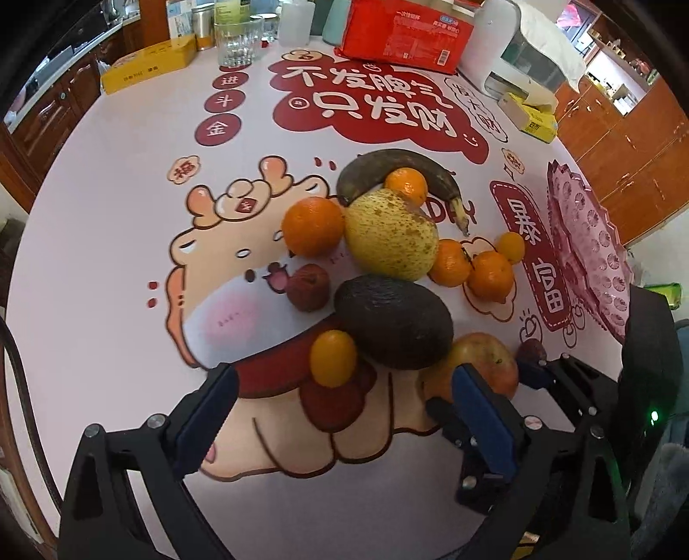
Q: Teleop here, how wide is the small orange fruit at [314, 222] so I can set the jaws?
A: approximately 1.7 inches
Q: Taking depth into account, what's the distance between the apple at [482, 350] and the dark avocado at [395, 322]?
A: approximately 2.6 inches
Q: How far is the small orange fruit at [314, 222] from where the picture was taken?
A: approximately 6.9 inches
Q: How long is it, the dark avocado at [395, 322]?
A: approximately 3.1 inches
